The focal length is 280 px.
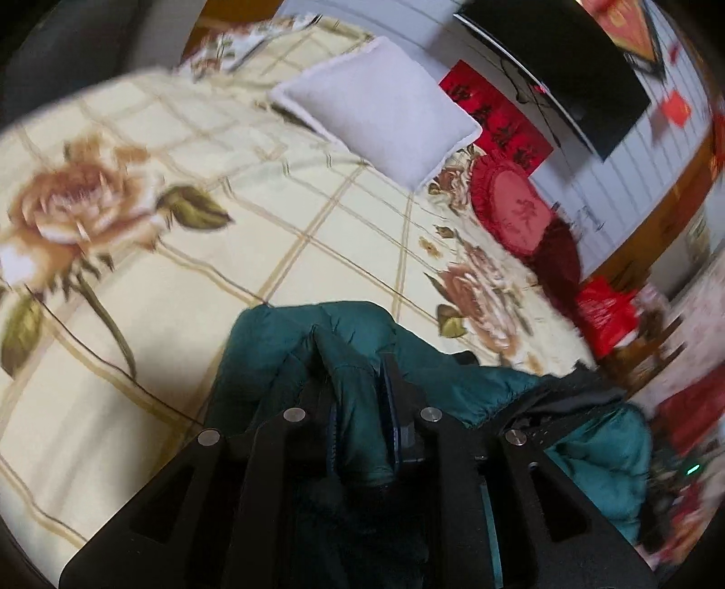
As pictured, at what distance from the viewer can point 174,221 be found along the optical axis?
0.568ft

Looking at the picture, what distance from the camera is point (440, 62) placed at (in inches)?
25.31

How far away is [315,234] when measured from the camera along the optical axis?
0.846 ft

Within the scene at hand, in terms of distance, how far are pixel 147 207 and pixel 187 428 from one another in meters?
0.166

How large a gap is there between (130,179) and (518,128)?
3.561 feet

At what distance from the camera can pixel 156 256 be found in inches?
5.89

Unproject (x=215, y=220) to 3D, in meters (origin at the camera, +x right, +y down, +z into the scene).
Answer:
(-0.115, -0.061, 0.198)

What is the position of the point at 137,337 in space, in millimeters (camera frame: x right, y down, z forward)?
(-120, 22, 115)

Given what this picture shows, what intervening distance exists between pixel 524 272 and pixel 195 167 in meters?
0.924

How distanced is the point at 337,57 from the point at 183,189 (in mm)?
499

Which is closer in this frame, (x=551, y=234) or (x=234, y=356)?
(x=234, y=356)

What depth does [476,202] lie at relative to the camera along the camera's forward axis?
0.839m

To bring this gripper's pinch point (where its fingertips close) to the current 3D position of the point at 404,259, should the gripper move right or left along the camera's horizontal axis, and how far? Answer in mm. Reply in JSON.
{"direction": "right", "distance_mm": 54}

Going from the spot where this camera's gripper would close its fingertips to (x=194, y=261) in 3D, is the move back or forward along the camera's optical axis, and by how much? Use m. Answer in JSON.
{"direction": "forward", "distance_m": 0.036}

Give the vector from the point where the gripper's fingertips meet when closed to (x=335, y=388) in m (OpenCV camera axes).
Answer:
(-0.008, -0.001, -0.033)

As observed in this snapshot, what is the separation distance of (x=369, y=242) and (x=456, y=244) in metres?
0.228

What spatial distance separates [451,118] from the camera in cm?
55.6

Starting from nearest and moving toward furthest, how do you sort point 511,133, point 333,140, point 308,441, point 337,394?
point 308,441
point 337,394
point 333,140
point 511,133

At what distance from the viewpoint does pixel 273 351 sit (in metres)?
0.140

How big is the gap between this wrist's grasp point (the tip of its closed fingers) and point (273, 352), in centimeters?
4.5

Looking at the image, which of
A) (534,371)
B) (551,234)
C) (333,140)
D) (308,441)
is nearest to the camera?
(308,441)

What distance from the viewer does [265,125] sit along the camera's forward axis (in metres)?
0.368

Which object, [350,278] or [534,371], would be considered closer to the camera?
[350,278]

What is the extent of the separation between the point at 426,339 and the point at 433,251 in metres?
0.179

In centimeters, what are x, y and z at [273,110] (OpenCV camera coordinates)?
(-16.4, -36.0, 43.6)

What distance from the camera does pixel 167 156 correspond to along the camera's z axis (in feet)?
0.682

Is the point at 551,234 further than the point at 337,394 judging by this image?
Yes
